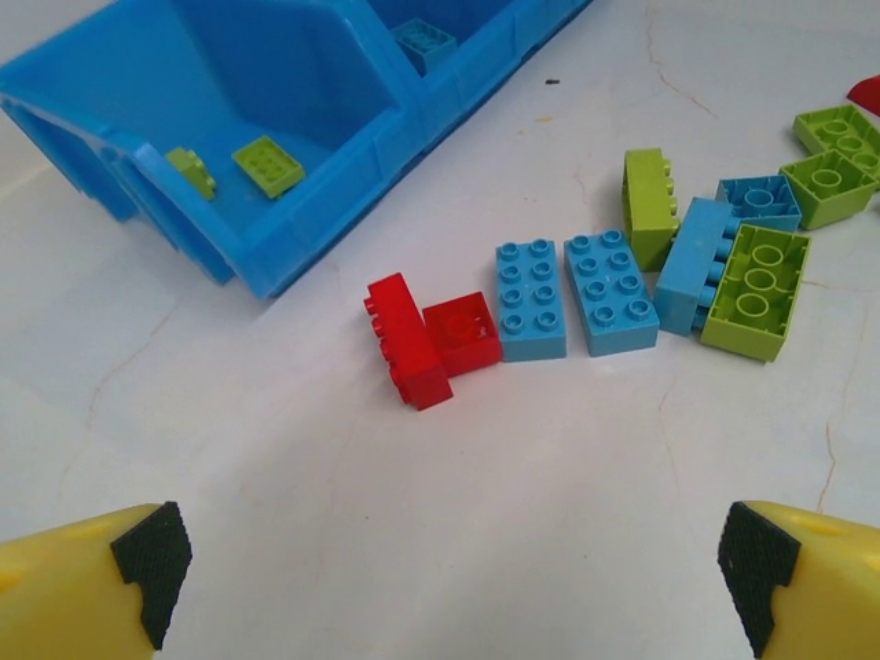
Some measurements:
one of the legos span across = 3.0 cm
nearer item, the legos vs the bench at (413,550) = the bench
